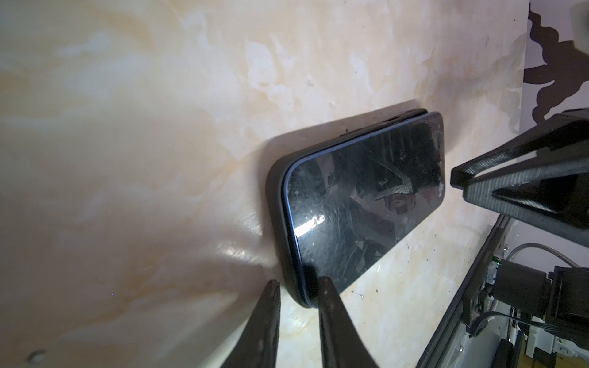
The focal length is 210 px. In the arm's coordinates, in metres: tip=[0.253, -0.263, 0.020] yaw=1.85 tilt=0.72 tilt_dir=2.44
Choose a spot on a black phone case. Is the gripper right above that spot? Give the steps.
Black phone case: pixel (273, 191)
Going straight down, the gripper lands at: (296, 294)
Offset right in the picture: about -0.010 m
Offset up in the picture: about 0.045 m
Picture right, in the arm's axes = (cos(yaw), sin(yaw)) = (cos(1.85), sin(1.85)) = (-0.276, 0.961)
Picture up, in the arm's axes = (-sin(yaw), cos(yaw)) = (-0.961, -0.276)
Move = offset right * picture right + offset up * picture up = -0.010 * (-0.276, 0.961) + 0.045 * (-0.961, -0.276) = (-0.040, -0.022) m
Target = tip + move = (0.253, -0.263) + (-0.040, -0.022) = (0.213, -0.285) m
Distance to move = sqrt((-0.040)^2 + (-0.022)^2) = 0.046 m
Lined up (within 0.02 m)? 0.046 >= 0.02, so no
